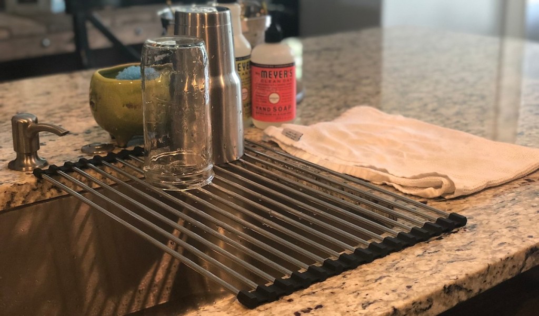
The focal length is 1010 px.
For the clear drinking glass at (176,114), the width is 0.09 meters.
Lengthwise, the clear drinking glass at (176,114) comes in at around 0.20 meters.
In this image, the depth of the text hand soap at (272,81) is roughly 1.51 meters.
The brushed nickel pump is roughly 0.07 meters across.
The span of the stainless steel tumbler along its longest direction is 0.22 meters.
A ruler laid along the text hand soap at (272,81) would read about 0.15 meters.
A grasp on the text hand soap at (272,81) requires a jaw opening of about 0.07 meters.
